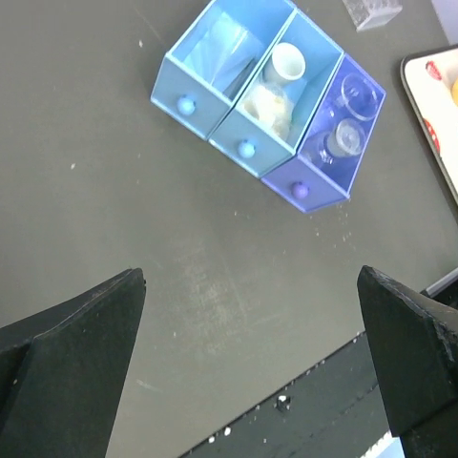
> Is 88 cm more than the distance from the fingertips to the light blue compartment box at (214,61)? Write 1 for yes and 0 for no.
1
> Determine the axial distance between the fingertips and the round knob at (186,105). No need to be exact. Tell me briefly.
Roughly 24 cm.
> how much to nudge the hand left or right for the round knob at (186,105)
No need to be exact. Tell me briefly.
Should be 6 cm to the left.
